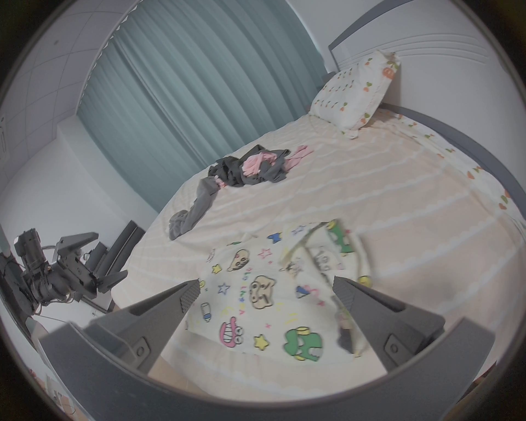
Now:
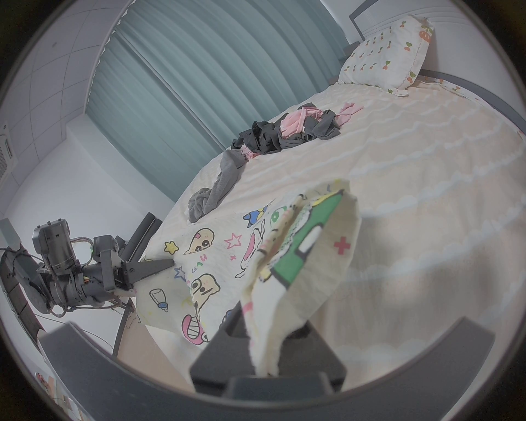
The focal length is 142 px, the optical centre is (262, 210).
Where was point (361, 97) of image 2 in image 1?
[317, 137]
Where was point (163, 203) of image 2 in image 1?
[146, 212]
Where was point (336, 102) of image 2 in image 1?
[297, 139]
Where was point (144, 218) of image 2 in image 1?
[126, 225]
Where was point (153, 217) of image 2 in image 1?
[135, 225]
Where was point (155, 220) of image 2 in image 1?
[137, 229]
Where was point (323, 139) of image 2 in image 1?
[272, 182]
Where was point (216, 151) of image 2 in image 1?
[198, 166]
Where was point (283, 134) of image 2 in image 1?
[245, 173]
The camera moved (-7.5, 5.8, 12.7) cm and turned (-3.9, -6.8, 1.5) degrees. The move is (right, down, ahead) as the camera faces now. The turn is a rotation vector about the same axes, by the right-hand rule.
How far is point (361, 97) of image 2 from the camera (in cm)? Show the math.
In image 1: (317, 137)
Lens distortion: too large to triangulate
Estimated depth ≈ 36.1 cm
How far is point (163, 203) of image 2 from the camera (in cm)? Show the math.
In image 1: (146, 212)
Lens distortion: too large to triangulate
Estimated depth ≈ 223.8 cm
